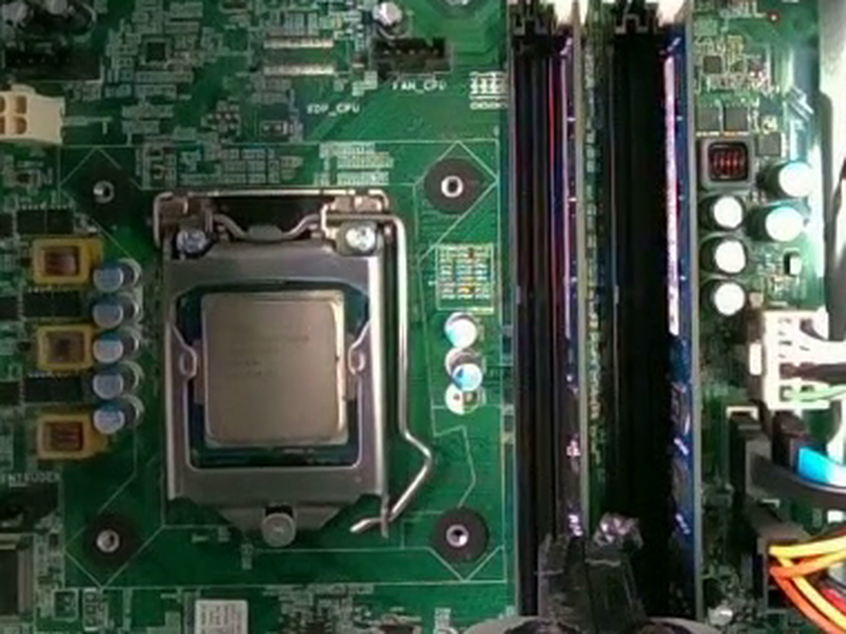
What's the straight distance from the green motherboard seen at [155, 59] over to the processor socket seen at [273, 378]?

They're about 7.3 centimetres apart.

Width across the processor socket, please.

2.9 centimetres or so.

